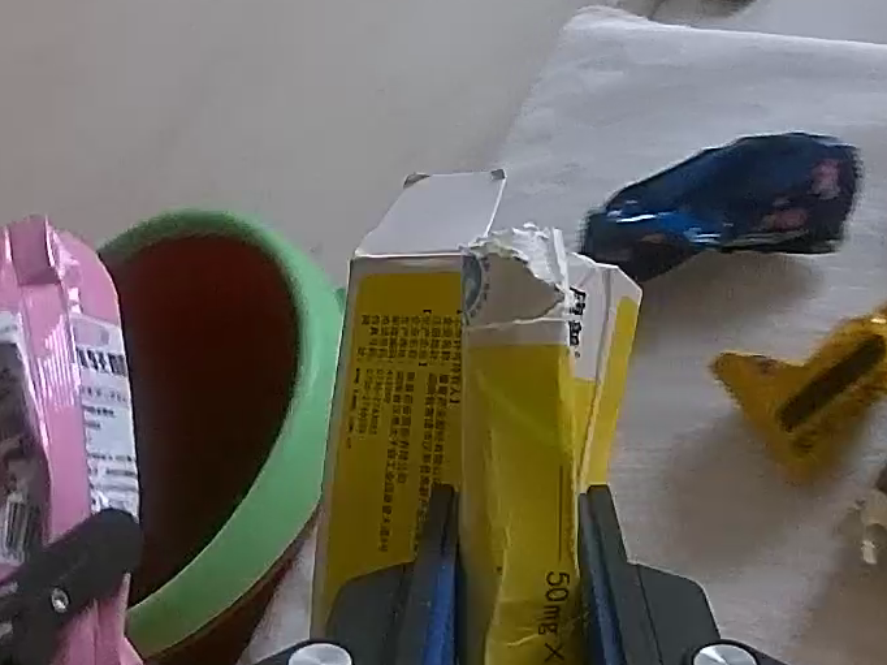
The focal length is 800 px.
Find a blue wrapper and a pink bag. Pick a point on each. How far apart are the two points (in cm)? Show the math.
Blue wrapper: at (722, 210), depth ≈ 31.1 cm
Pink bag: at (26, 405), depth ≈ 18.4 cm
Difference in the image plane ≈ 22.4 cm
Depth difference = 31.1 - 18.4 = 12.7 cm
Total distance = sqrt(difference in the image plane^2 + depth difference^2) = sqrt(22.4^2 + 12.7^2) = 25.7 cm
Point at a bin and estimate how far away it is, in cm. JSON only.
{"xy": [306, 379], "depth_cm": 32.0}
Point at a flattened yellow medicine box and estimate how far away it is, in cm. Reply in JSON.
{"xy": [501, 431], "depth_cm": 10.1}
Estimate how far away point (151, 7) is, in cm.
51.2
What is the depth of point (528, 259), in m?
0.104
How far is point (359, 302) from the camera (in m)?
0.138
